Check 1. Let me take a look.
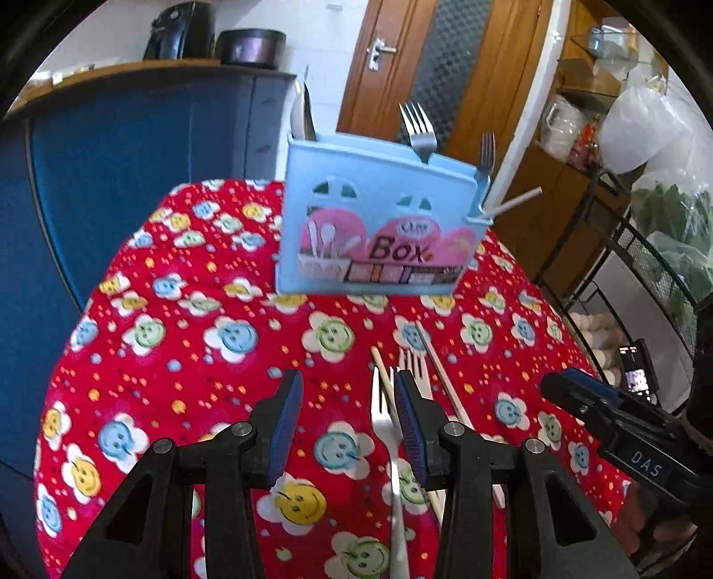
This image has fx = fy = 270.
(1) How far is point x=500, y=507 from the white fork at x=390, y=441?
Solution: 10.1 cm
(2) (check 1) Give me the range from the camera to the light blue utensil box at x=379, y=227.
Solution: 20.1 cm
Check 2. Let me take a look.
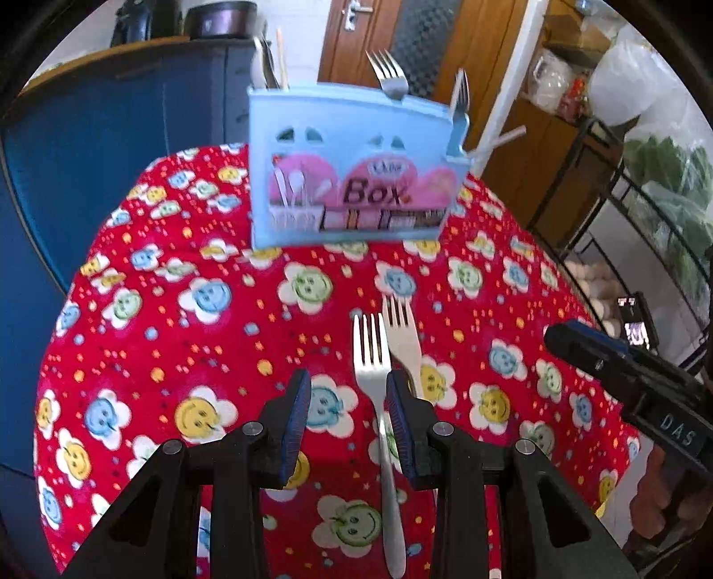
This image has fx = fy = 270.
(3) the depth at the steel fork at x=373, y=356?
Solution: 18.0 cm
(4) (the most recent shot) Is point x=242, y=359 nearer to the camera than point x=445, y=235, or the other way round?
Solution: point x=242, y=359
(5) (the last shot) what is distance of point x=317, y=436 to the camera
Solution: 14.2 cm
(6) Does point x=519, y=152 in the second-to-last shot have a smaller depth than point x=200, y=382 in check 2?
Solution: no
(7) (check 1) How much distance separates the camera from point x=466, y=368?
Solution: 22.2 cm
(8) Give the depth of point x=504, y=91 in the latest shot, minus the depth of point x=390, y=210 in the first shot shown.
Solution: 69.8 cm
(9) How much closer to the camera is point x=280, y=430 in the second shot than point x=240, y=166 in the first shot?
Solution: 84.7 cm
